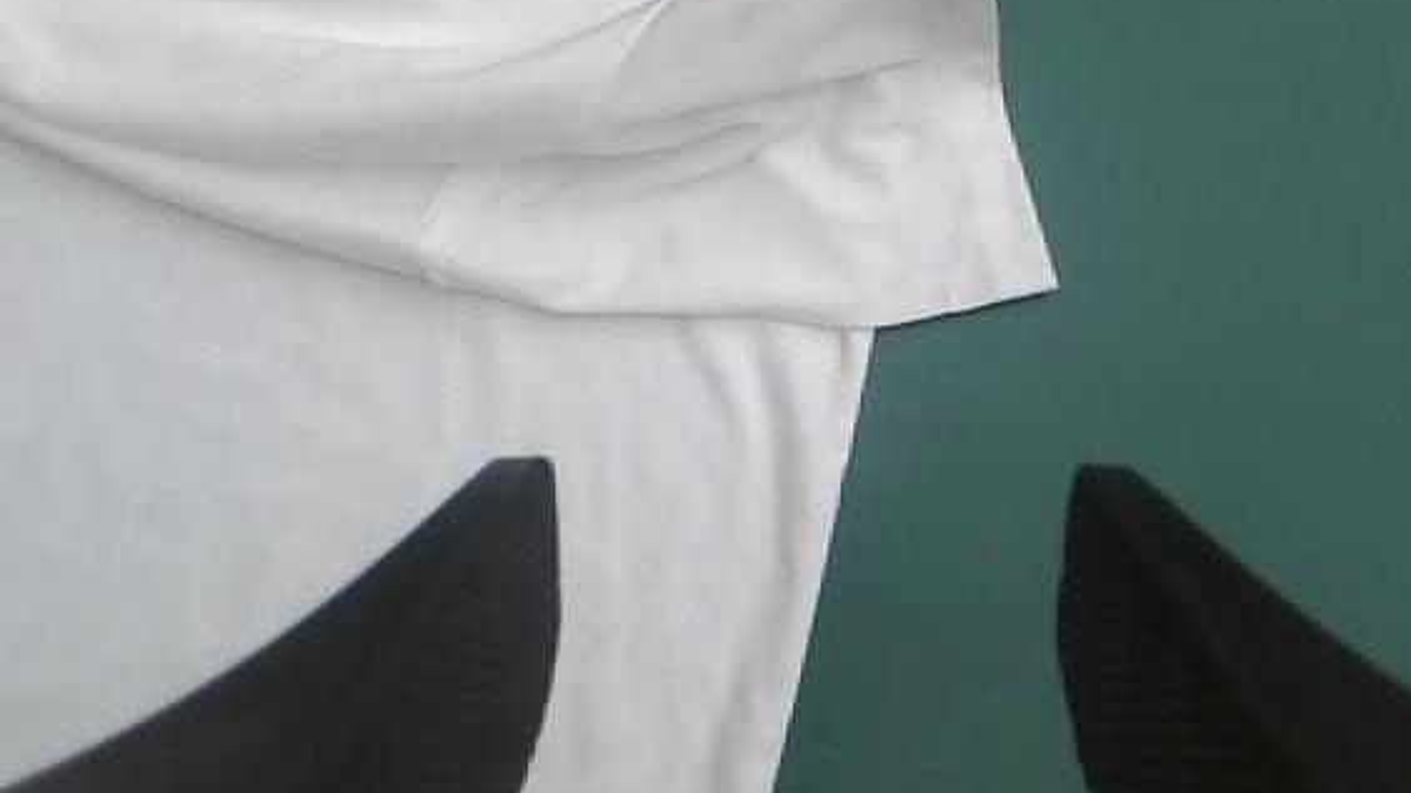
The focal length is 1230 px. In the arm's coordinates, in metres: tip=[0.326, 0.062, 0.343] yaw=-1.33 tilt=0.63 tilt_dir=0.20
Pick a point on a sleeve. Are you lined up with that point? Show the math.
Sleeve: at (826, 108)
Going straight down, the gripper lands at: (766, 556)
Gap right in the picture ≈ 0.015 m
Gap up in the picture ≈ 0.141 m
Picture right, in the arm's axes = (cos(yaw), sin(yaw)) = (cos(-1.33), sin(-1.33)) = (0.238, -0.971)
Picture up, in the arm's axes = (-sin(yaw), cos(yaw)) = (0.971, 0.238)
Move = gap right * picture right + gap up * picture up = 0.015 * (0.238, -0.971) + 0.141 * (0.971, 0.238) = (0.140, 0.019) m
Target = tip + move = (0.326, 0.062) + (0.140, 0.019) = (0.466, 0.081) m
Length of the move = sqrt(0.140^2 + 0.019^2) = 0.141 m
Lined up (within 0.02 m)? 0.141 >= 0.02, so no
